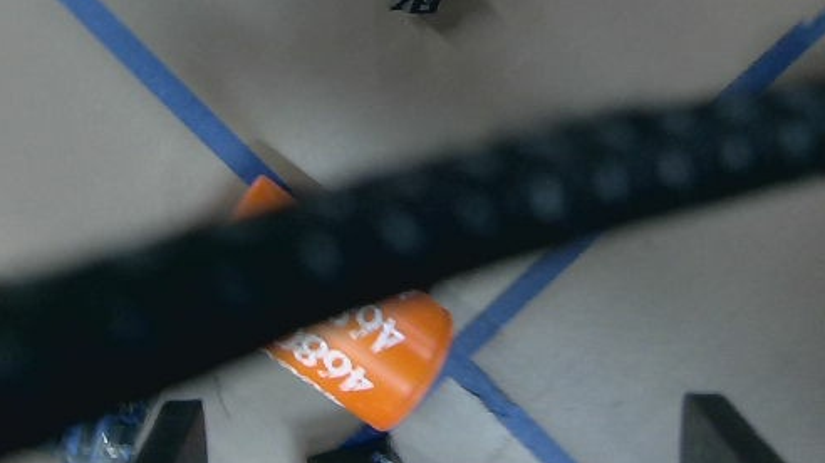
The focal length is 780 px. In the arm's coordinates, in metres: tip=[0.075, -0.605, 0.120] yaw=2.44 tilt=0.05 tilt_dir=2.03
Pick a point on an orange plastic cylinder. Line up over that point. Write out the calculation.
Orange plastic cylinder: pixel (378, 354)
Going straight down, the gripper lands at: (399, 248)
Offset right in the picture: about -0.010 m
Offset up in the picture: about -0.023 m
Picture right, in the arm's axes = (cos(yaw), sin(yaw)) = (cos(2.44), sin(2.44)) = (-0.764, 0.645)
Picture up, in the arm's axes = (-sin(yaw), cos(yaw)) = (-0.645, -0.764)
Move = offset right * picture right + offset up * picture up = -0.010 * (-0.764, 0.645) + (-0.023) * (-0.645, -0.764) = (0.022, 0.011) m
New position = tip + move = (0.075, -0.605) + (0.022, 0.011) = (0.097, -0.594) m
Length of the move = sqrt(0.022^2 + 0.011^2) = 0.025 m
Lined up before moving (within 0.02 m)? 0.025 >= 0.02, so no
